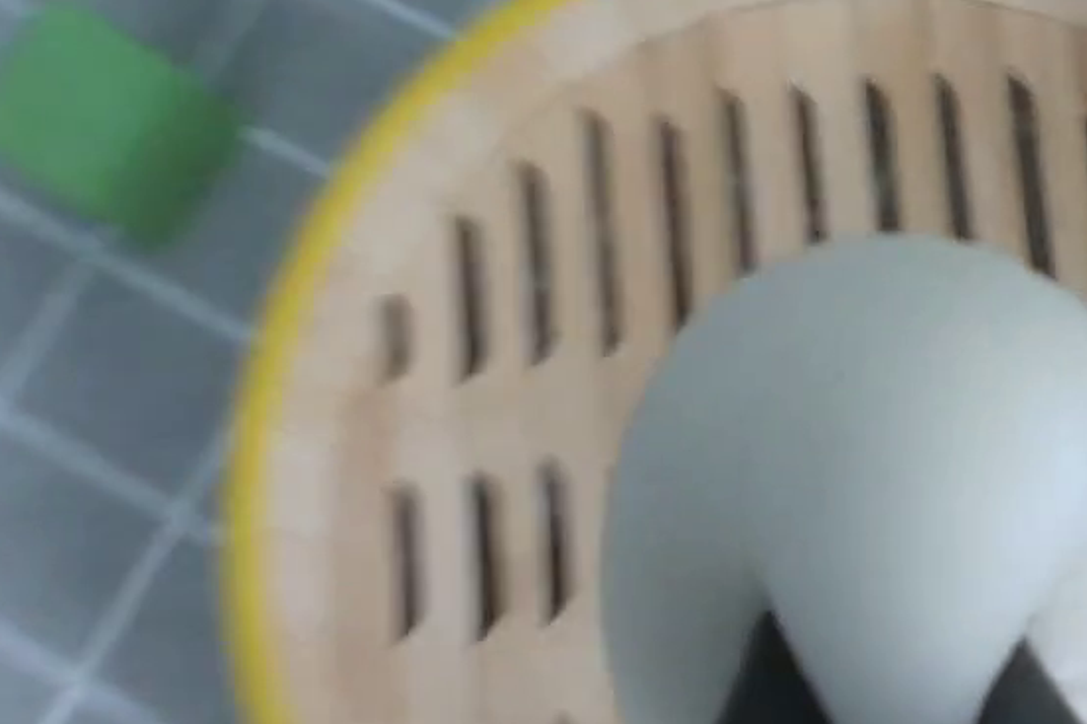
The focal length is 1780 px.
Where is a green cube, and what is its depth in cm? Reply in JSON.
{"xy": [91, 115], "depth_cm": 36.1}
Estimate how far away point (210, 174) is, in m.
0.384
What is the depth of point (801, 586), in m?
0.105
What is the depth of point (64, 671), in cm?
37.3
